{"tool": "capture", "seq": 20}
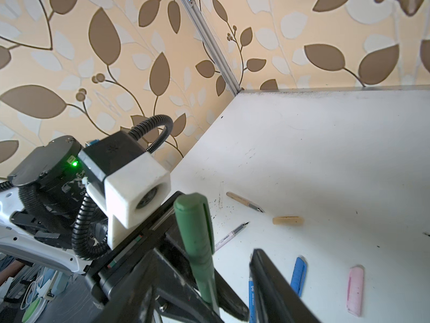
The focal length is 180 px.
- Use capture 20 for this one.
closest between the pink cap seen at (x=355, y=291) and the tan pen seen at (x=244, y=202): the pink cap
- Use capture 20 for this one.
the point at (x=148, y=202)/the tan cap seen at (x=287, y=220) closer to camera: the point at (x=148, y=202)
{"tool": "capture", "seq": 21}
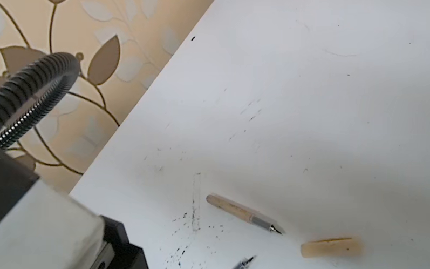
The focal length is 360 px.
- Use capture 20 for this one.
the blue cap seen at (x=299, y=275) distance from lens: 31.3 cm
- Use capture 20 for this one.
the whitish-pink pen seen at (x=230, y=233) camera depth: 43.1 cm
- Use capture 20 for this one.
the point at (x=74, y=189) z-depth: 15.8 cm
